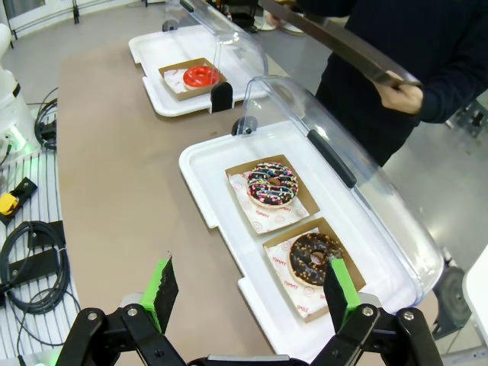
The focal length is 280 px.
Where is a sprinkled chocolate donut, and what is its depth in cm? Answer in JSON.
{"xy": [271, 182], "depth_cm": 49.5}
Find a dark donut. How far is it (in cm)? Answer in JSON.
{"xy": [307, 271], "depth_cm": 42.0}
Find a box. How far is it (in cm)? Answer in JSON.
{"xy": [306, 299], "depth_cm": 41.5}
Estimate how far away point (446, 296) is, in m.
0.961
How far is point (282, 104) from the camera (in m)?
0.404
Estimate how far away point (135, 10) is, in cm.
289.1
